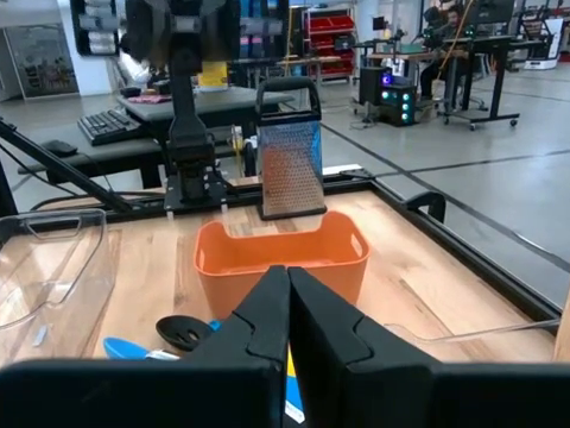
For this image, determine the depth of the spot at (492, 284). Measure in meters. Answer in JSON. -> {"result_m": 0.51}
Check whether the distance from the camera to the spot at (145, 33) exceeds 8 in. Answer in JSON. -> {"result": true}
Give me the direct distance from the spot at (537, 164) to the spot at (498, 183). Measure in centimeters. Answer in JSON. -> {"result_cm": 61}
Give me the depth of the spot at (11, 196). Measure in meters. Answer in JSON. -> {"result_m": 0.68}
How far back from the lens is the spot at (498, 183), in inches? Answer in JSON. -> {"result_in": 121}
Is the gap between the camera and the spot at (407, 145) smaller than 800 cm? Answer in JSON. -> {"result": true}
